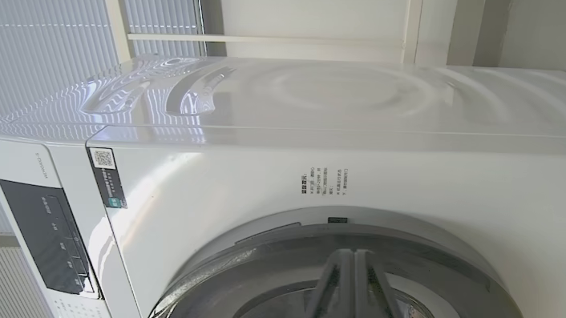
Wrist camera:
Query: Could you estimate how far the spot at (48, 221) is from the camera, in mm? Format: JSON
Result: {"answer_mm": 435}
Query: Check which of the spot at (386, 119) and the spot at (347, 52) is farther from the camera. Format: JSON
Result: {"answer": "spot at (347, 52)"}
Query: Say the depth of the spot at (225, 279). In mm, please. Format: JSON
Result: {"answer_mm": 391}
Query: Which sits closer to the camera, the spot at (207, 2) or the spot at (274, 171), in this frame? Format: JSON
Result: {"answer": "spot at (274, 171)"}
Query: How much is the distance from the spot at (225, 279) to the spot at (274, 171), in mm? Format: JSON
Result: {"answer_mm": 117}
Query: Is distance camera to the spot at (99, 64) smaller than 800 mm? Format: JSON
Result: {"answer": false}
